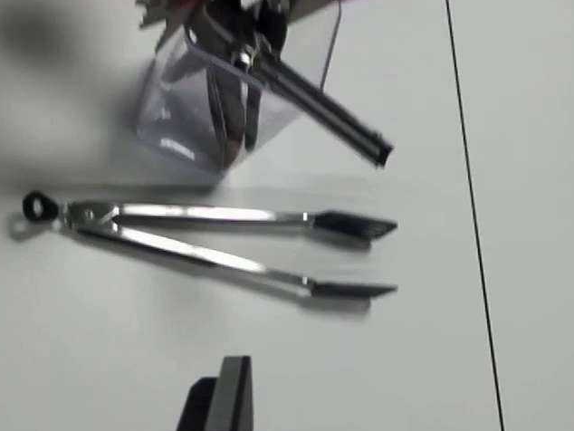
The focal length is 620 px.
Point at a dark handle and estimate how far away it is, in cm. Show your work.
Location: (272, 71)
Edges: (252, 58), (388, 156)
Size in the image = sqrt((388 - 252)^2 + (156 - 58)^2) = 168 px
Actual size ≈ 10.8 cm
Depth = focal length * actual size / size in the image = 620 * 10.8 / 168 = 39.9 cm
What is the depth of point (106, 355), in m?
0.508
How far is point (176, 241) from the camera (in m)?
0.544
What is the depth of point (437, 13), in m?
0.764
